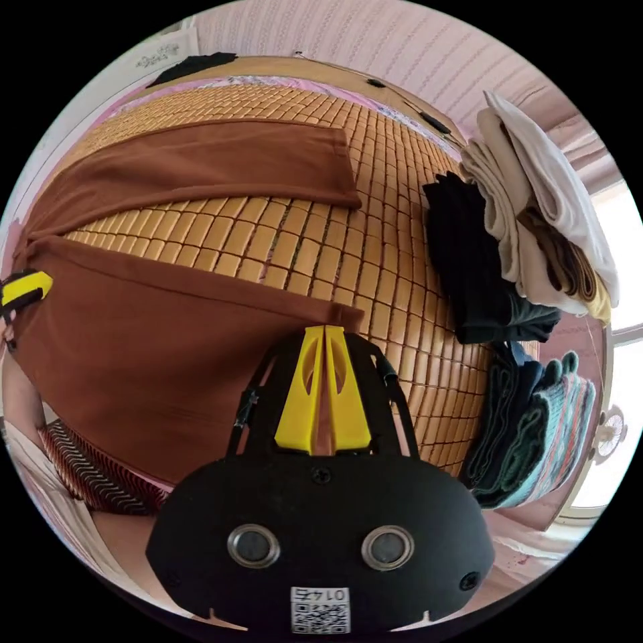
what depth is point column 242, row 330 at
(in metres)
0.152m, roughly.
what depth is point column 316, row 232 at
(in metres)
0.184m, roughly.
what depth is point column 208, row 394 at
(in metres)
0.139m, roughly.
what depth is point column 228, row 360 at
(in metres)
0.147m, roughly.
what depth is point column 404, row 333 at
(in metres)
0.201m, roughly.
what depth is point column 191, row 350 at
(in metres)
0.139m, roughly.
